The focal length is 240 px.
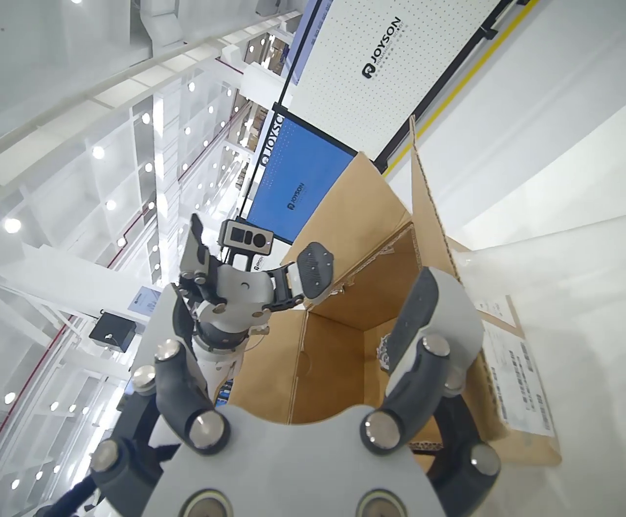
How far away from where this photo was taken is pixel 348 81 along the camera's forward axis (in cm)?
185.1

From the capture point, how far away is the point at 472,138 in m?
1.363

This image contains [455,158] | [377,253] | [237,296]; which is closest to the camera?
[237,296]

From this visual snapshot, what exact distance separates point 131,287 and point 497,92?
439.2cm

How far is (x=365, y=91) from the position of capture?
6.227 ft

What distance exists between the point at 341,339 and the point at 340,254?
0.212m

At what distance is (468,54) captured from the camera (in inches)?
62.80

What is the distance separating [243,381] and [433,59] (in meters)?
2.417

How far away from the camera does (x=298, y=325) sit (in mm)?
495

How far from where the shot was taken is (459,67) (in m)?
1.706

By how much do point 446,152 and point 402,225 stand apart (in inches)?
65.57

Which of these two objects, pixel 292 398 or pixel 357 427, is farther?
pixel 292 398

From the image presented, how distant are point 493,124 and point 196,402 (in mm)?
1785

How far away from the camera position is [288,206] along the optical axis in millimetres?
2465

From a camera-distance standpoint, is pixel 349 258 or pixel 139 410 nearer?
pixel 139 410

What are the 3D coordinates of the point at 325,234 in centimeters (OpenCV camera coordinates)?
(3.1, -4.4, 39.8)

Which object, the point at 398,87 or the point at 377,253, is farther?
the point at 398,87

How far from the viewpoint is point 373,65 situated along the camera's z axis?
1.747 metres

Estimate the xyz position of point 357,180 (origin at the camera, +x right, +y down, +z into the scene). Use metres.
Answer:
(0.071, -0.112, 0.326)

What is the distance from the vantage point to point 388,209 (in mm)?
302

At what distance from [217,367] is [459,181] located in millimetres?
1587

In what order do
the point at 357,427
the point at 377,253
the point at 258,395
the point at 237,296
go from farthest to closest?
the point at 258,395 > the point at 377,253 > the point at 237,296 > the point at 357,427

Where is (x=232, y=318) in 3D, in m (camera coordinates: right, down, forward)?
(-0.071, 0.055, 0.229)
